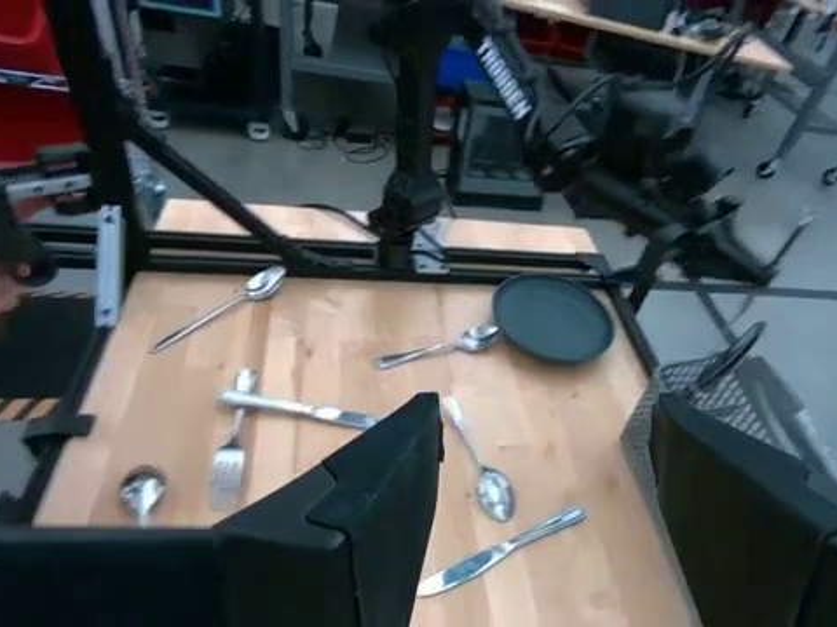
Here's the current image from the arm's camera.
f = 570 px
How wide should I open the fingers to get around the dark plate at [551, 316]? ~0.183m.
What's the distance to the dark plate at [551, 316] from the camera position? ~0.877m.
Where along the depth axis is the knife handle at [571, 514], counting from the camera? ~0.642m.
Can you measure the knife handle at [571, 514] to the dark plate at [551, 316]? ~0.327m.
